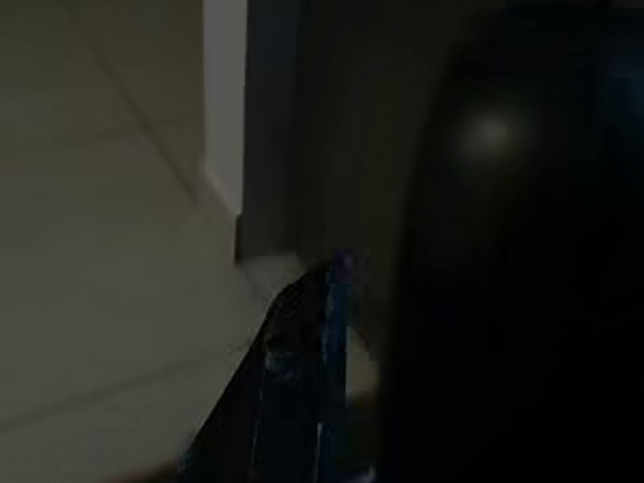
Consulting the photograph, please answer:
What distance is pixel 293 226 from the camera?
112.9cm

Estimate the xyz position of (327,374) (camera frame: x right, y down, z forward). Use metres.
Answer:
(0.001, 0.012, 0.080)

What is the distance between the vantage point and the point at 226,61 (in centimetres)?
102.9

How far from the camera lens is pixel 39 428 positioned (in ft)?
3.084

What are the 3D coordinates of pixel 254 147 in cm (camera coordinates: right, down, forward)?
(-8.1, -11.6, 105.1)

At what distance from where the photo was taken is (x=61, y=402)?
96.8 cm

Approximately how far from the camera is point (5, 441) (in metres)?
0.928

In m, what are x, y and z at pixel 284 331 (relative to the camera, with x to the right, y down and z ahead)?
(-0.004, 0.009, 0.090)

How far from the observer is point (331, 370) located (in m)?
0.081

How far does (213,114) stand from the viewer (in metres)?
1.113

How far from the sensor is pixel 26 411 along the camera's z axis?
955 mm

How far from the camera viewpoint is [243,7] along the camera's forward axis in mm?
943
